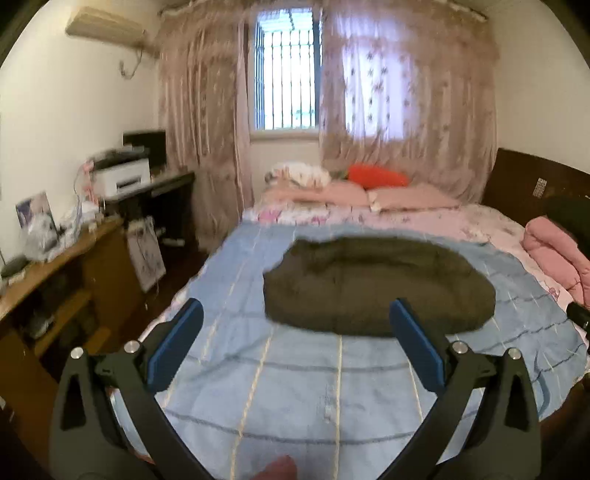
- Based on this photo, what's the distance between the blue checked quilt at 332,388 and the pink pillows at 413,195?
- 1.391 m
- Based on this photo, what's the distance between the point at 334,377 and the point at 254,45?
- 2.226 m
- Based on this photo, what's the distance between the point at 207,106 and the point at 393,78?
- 1.459 m
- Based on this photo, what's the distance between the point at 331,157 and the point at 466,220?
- 1.072 m
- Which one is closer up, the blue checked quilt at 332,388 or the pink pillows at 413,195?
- The blue checked quilt
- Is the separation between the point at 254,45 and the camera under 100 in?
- Yes
